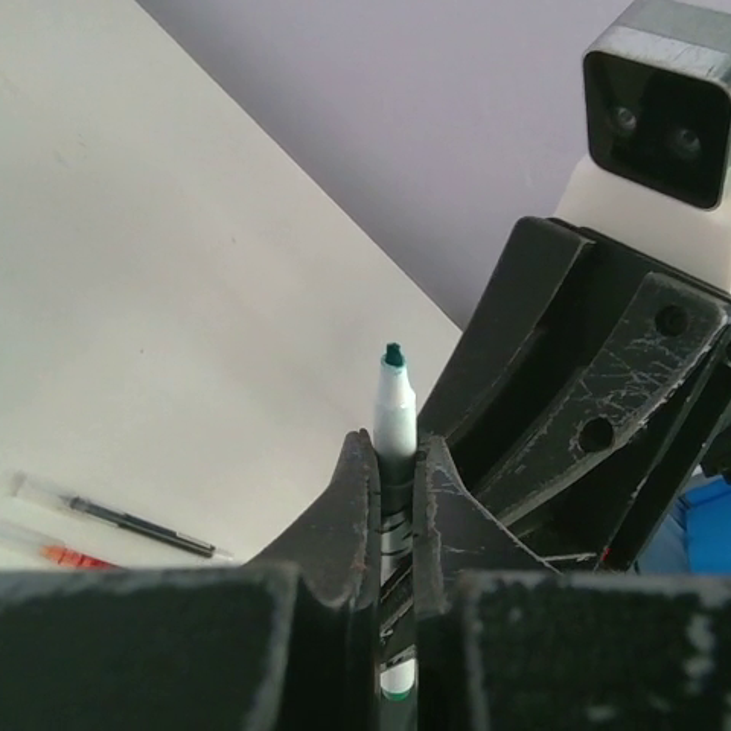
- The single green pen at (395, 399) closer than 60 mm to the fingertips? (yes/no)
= Yes
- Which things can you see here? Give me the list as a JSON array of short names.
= ["marker", "black pen", "red pen", "white table", "gripper jaws", "second gripper", "camera", "blue object"]
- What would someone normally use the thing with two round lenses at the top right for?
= It looks like a camera, which is used for capturing images.
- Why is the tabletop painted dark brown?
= It isn't brown; it's white.
